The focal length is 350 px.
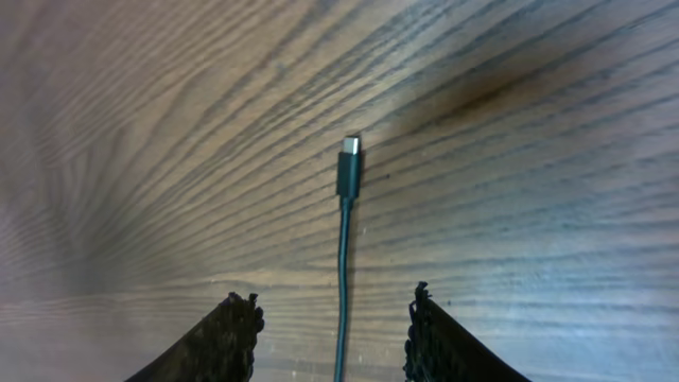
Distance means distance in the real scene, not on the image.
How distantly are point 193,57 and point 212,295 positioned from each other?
16.7cm

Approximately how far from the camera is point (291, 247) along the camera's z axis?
202 millimetres

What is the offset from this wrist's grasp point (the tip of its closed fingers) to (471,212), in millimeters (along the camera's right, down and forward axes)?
(58, -25, 52)

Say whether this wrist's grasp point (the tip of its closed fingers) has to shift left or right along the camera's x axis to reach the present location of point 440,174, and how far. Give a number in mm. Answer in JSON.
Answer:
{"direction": "right", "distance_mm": 45}

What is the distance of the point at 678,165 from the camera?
0.111 meters

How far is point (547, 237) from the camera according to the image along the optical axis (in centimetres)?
13.6

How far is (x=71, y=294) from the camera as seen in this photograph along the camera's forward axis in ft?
1.269

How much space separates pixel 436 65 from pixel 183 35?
136mm

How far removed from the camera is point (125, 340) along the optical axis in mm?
361

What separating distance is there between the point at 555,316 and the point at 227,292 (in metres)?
0.200

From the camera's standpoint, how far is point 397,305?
0.596ft

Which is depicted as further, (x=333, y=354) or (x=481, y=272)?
(x=333, y=354)

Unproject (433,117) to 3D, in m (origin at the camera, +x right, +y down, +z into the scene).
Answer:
(0.040, -0.029, 0.140)

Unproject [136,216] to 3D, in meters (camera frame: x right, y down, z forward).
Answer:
(-0.156, 0.021, 0.266)

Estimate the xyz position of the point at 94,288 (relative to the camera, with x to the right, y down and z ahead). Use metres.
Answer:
(-0.247, 0.101, 0.349)

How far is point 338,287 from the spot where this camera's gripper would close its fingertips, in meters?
0.097

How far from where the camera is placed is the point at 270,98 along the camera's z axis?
173mm

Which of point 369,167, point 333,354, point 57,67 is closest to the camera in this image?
point 369,167

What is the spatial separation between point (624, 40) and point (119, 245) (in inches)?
13.70

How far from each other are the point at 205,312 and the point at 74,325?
27.1 centimetres

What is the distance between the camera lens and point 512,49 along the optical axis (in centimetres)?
12.0

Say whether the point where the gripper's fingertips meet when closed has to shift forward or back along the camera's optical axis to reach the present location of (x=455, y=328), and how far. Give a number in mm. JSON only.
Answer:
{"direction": "back", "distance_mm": 22}

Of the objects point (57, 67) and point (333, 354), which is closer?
point (333, 354)

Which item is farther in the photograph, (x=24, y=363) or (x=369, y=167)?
(x=24, y=363)

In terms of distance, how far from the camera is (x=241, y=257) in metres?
0.226

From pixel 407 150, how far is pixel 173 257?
0.669 ft

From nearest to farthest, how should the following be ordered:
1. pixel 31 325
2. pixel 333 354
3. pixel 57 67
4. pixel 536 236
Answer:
pixel 536 236
pixel 333 354
pixel 57 67
pixel 31 325
